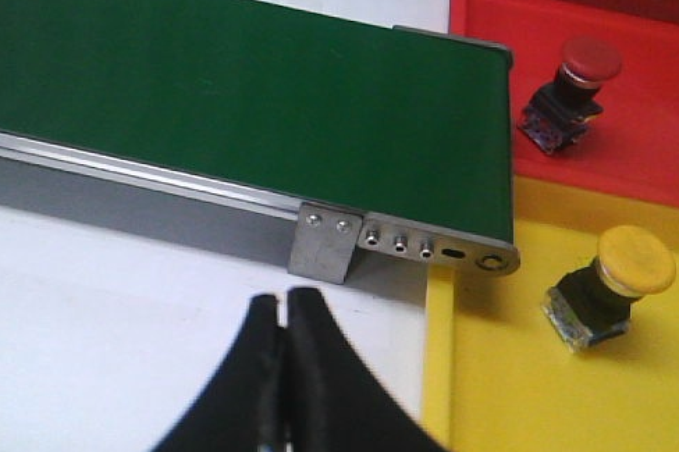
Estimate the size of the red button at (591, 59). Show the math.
Physical span ≈ 3.5 cm
Edges: (562, 59), (621, 59)
Apparent span = 621 − 562 = 59 px
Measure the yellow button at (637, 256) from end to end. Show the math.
Physical span ≈ 3.6 cm
Edges: (637, 227), (637, 295)
Apparent span = 295 − 227 = 68 px
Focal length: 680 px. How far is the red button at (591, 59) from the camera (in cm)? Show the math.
Depth = focal length × physical span ÷ apparent span = 680 × 3.5 ÷ 59 = 40.3 cm
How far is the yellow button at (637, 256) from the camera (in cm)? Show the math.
Depth = focal length × physical span ÷ apparent span = 680 × 3.6 ÷ 68 = 36.0 cm
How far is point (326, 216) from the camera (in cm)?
35.1
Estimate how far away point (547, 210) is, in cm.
42.9
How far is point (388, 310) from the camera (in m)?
0.391
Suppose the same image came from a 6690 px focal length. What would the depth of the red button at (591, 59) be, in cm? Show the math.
Depth = focal length × physical span ÷ apparent span = 6690 × 3.5 ÷ 59 = 396.9 cm
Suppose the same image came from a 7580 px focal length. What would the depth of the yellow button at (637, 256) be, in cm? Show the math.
Depth = focal length × physical span ÷ apparent span = 7580 × 3.6 ÷ 68 = 401.3 cm
